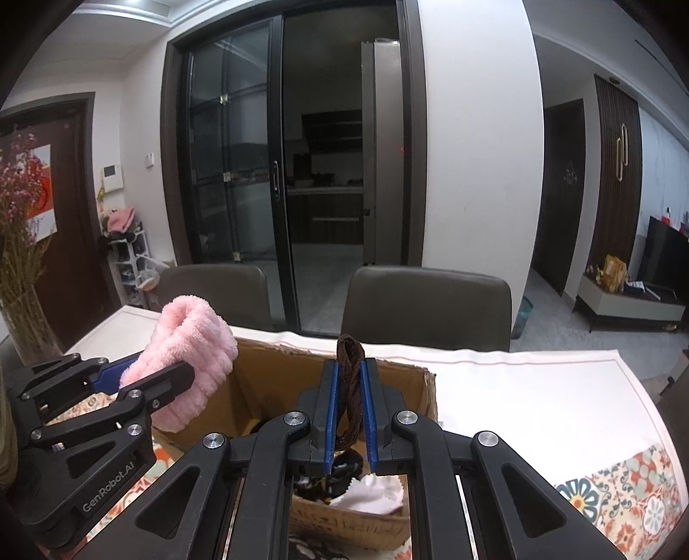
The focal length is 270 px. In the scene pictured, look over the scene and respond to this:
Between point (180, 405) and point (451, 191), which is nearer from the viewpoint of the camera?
point (180, 405)

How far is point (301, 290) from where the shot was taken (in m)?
2.385

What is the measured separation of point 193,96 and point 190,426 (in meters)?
1.835

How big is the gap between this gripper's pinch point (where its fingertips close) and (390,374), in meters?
0.125

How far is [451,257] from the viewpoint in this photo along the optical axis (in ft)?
3.950

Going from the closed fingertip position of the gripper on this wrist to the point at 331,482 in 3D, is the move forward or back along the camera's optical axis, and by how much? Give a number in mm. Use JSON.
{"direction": "forward", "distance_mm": 96}

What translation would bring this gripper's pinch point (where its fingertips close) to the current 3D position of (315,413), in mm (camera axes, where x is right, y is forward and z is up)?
(-12, -48, -2)

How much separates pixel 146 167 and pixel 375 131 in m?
1.505

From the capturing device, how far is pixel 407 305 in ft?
1.792

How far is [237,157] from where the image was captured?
126.2 centimetres

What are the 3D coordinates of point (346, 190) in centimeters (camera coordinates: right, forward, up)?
(-2.5, 298.8, 126.4)

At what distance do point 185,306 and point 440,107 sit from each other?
1.227 metres

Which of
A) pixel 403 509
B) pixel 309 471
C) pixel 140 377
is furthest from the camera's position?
pixel 403 509

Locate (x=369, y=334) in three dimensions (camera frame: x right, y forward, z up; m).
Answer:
(0.044, 0.561, -0.080)

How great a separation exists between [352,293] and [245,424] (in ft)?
1.113

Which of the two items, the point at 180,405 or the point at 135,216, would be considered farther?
the point at 135,216

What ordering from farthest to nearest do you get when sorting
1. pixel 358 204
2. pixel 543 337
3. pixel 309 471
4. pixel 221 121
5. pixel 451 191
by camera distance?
pixel 358 204, pixel 543 337, pixel 221 121, pixel 451 191, pixel 309 471

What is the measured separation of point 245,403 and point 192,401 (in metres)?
0.207

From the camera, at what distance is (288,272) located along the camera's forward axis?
1.522 m

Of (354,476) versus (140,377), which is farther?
(354,476)

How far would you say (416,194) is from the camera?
110.6 centimetres

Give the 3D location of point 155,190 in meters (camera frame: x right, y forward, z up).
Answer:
(-1.278, 1.308, 0.706)

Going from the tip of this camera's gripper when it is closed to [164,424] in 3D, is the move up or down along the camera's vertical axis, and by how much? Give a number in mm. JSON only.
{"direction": "down", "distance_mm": 45}

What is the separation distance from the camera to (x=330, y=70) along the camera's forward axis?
2.384 meters

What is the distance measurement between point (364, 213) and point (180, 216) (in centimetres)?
119.8

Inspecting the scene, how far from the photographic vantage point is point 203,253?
5.297 feet

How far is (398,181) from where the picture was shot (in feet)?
4.236
